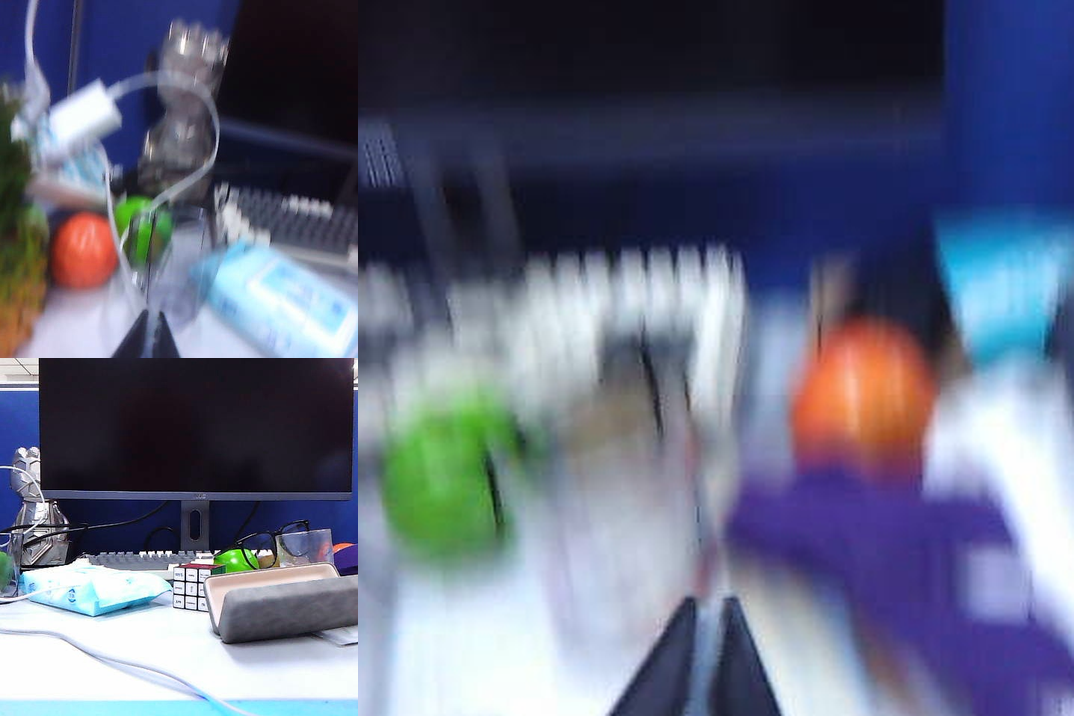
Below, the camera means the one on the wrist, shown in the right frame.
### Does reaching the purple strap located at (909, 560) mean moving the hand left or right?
Right.

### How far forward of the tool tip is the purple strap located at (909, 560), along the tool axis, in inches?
Approx. 6.8 inches.

